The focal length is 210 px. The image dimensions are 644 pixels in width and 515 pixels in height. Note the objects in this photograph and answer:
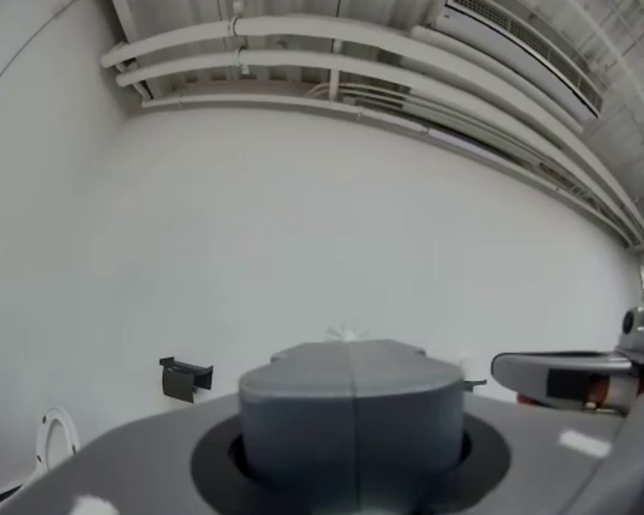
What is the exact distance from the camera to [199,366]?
0.702 m

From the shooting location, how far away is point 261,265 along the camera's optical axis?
849 mm

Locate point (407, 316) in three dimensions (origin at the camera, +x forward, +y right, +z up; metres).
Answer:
(0.809, 0.351, -0.243)

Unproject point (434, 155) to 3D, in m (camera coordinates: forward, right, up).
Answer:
(1.133, 0.661, 0.631)

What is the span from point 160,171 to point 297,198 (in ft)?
2.582

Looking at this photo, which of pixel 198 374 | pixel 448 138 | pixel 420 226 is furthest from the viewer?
pixel 448 138

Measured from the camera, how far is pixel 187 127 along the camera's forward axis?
1.116 m

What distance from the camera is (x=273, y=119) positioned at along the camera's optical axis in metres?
1.145

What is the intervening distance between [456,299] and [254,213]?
988mm

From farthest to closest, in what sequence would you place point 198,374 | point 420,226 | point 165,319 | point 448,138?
point 448,138 > point 420,226 > point 165,319 > point 198,374

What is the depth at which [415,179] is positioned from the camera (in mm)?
1053

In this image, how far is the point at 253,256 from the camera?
860mm

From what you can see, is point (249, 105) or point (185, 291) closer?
point (185, 291)

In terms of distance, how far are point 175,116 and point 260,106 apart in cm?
58.0

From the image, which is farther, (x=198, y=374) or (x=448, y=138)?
(x=448, y=138)

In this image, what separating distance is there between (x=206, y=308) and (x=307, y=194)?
64.9cm

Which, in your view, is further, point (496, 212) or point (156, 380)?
point (496, 212)

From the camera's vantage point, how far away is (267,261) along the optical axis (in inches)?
33.67

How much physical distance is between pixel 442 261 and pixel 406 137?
803 mm

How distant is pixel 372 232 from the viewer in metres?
0.928

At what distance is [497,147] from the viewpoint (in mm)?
1161

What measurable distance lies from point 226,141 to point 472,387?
1.674 metres

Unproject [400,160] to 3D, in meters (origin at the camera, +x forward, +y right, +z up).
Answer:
(1.093, 0.423, 0.551)
